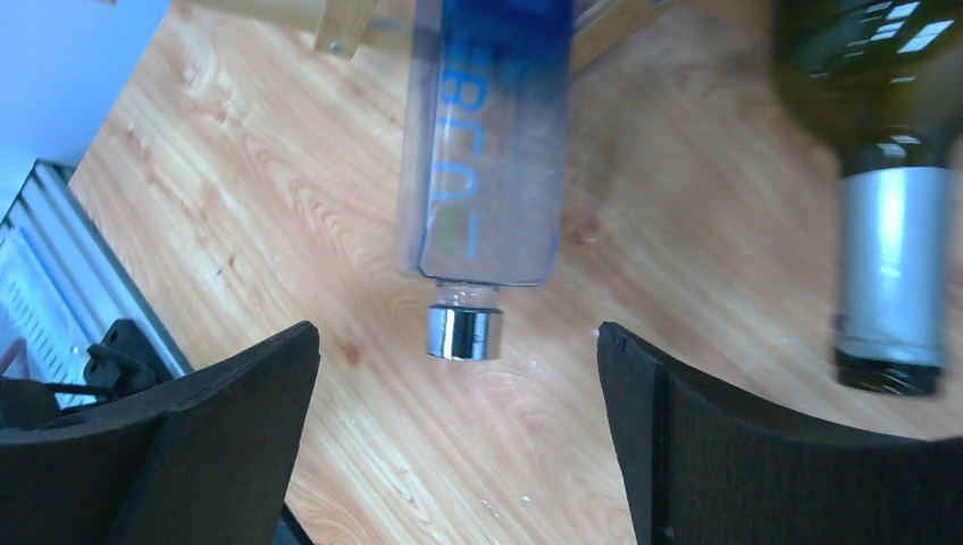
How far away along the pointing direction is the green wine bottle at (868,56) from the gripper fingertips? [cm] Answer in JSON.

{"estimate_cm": 6.5}

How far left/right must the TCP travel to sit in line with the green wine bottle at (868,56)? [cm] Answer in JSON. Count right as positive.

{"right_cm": 12.6}

